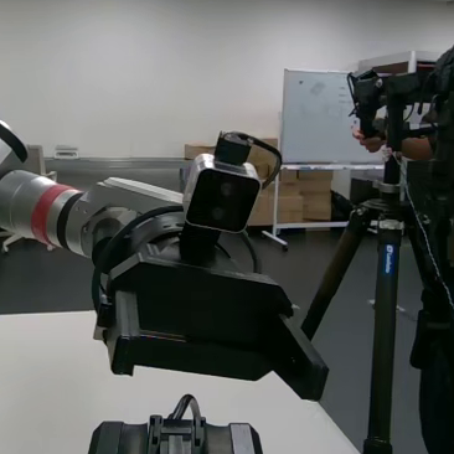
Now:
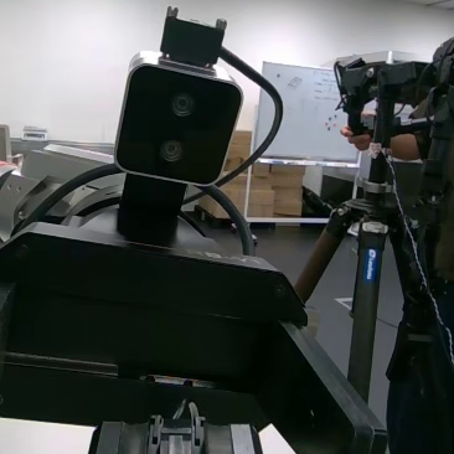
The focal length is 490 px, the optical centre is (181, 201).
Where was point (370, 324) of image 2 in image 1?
[390, 314]
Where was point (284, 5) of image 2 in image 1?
[303, 13]
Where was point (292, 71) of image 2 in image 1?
[314, 77]
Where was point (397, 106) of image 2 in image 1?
[406, 111]
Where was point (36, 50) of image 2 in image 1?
[65, 72]
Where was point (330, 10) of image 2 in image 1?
[350, 14]
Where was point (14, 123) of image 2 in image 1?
[47, 143]
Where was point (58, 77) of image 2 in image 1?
[87, 96]
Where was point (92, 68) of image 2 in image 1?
[119, 86]
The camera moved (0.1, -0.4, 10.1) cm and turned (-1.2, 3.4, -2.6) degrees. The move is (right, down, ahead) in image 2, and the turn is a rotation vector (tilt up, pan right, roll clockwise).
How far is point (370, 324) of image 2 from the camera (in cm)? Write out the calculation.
In image 1: (390, 314)
Lens distortion: small
Without the rotation = (390, 314) rotated by (1.2, -3.4, 2.6) degrees = (351, 309)
Parallax in x = 351 - 370 = -19 px
Pixels from centre = 351 - 181 = 170 px
Depth = (focal length * move right - pixels from centre * move ahead) / parallax = (490 * 0.1 - 170 * 10.1) / (-19) = (49 - 1717) / (-19) = -1668 / (-19) = 87.8 cm
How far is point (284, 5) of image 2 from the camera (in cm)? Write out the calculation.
In image 1: (303, 13)
Lens distortion: small
Without the rotation = (303, 13) rotated by (1.2, -3.4, 2.6) degrees = (282, 9)
Parallax in y = 9 - 5 = 4 px, too small to triangulate
Depth ≈ 514.6 cm
